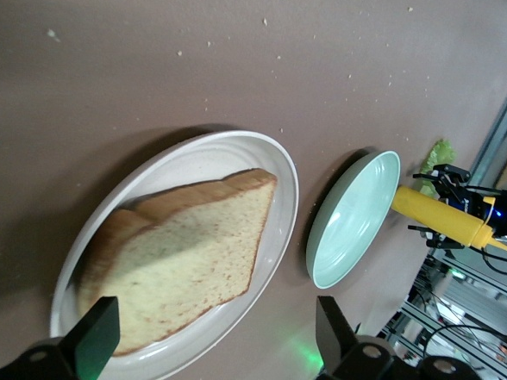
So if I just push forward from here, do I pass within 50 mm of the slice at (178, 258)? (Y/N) Y
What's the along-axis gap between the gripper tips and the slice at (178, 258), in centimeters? 5.3
